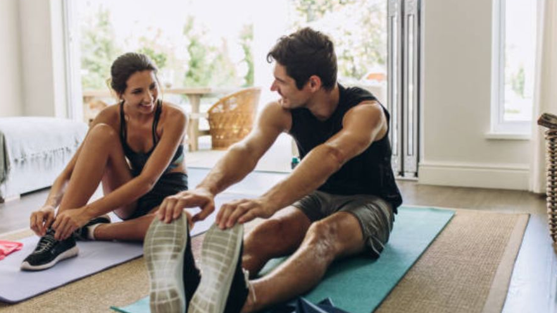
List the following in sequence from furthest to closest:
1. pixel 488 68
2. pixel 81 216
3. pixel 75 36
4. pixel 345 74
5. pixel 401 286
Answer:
pixel 345 74 > pixel 75 36 > pixel 488 68 > pixel 81 216 > pixel 401 286

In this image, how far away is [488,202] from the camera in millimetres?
2913

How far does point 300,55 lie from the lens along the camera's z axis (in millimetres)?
1633

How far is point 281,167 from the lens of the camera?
4587 mm

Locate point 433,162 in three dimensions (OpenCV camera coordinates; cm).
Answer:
(101, 4, 357)

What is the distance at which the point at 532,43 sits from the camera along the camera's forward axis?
3.41 metres

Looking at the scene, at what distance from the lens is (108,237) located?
215cm

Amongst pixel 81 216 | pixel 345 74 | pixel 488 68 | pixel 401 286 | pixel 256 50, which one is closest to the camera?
pixel 401 286

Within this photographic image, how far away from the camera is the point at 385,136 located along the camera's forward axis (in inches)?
72.2

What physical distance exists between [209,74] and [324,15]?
229cm

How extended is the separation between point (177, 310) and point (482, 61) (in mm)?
2777

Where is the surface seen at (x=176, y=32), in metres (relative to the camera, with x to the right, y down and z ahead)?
(-1.46, -1.79, 7.88)

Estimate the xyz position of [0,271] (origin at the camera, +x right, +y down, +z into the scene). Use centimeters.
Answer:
(-91, 38, 179)

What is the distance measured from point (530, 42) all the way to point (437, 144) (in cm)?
85

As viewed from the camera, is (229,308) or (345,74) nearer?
(229,308)

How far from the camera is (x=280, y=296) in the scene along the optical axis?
1.37 metres

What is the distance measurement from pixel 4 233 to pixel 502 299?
2010 mm

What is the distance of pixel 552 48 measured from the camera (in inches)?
119

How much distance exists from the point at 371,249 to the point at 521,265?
50 centimetres

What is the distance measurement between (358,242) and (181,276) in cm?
69

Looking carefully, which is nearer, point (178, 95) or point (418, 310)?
point (418, 310)

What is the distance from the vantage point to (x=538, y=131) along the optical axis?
3075 millimetres

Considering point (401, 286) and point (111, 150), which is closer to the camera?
point (401, 286)
